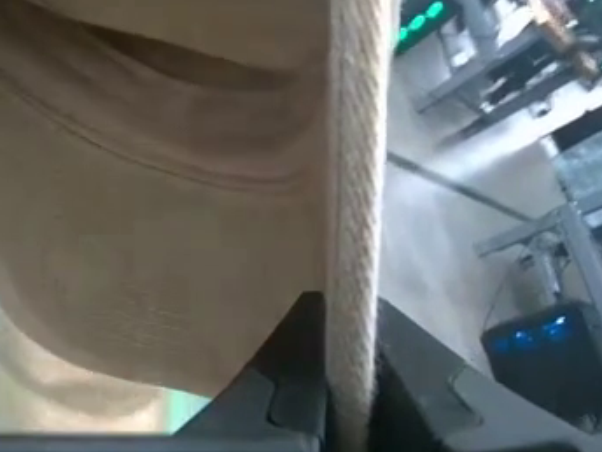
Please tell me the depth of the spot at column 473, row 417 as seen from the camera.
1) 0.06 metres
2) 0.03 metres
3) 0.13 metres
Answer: 1)
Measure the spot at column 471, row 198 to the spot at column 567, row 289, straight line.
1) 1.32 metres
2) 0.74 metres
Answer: 2)
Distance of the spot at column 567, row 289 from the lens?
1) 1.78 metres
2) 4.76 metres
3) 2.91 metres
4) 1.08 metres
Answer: 3)
